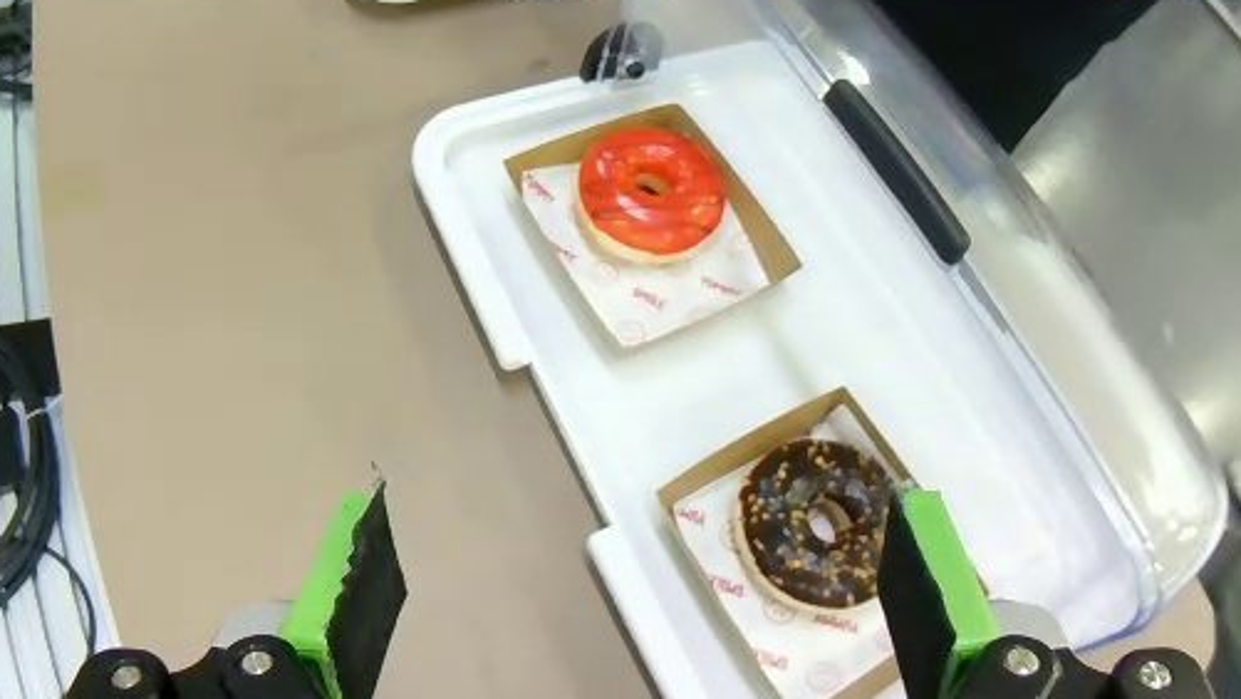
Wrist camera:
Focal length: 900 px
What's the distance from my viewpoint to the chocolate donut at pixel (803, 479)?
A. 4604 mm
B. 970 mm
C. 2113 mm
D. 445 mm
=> D
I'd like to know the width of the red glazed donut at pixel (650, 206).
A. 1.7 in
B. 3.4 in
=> B
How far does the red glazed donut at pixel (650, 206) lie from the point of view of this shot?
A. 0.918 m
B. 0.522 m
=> B
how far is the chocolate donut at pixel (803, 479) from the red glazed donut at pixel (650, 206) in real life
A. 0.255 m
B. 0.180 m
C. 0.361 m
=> B
